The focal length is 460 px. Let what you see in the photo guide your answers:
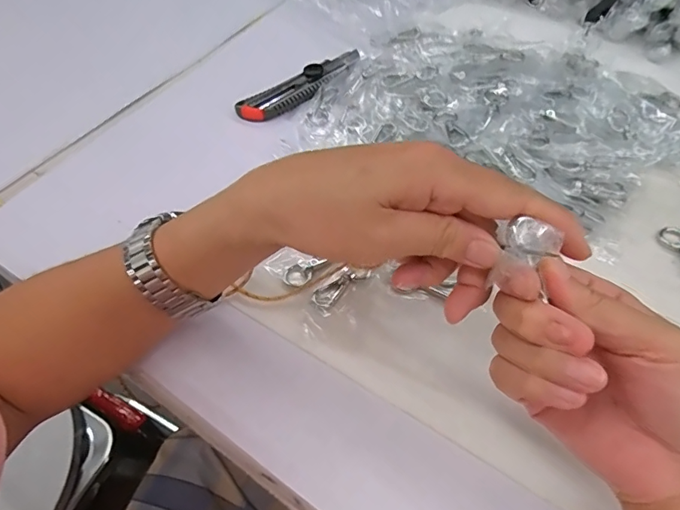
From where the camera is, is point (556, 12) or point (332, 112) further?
point (556, 12)

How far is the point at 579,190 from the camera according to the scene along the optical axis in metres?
0.38

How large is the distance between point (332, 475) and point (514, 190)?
22.1cm

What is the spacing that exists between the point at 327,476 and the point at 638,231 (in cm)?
31.3

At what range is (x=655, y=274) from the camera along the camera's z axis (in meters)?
0.36

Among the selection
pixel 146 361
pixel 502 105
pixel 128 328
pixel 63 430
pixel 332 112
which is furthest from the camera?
pixel 63 430

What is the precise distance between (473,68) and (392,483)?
1.248 ft

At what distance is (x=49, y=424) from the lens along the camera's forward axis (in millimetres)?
518

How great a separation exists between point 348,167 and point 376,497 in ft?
0.73

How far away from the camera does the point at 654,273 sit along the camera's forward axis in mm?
363

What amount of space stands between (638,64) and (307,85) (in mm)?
359

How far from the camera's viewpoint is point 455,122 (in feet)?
1.38

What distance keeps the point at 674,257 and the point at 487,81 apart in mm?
222

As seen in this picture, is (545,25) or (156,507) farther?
(545,25)

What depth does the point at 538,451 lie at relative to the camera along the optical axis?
11.34 inches

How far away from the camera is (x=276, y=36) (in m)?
0.59

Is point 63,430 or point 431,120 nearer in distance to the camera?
point 431,120

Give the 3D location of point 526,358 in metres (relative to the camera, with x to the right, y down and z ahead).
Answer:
(0.091, 0.050, 0.225)

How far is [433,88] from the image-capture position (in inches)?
17.75

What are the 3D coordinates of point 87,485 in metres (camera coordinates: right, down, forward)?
(-0.306, 0.279, 0.563)

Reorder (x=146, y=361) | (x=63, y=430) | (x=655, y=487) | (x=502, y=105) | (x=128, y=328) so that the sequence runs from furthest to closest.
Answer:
1. (x=63, y=430)
2. (x=502, y=105)
3. (x=146, y=361)
4. (x=128, y=328)
5. (x=655, y=487)

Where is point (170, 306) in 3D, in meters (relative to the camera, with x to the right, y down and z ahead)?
(-0.105, 0.032, 0.287)

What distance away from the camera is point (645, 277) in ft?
1.19
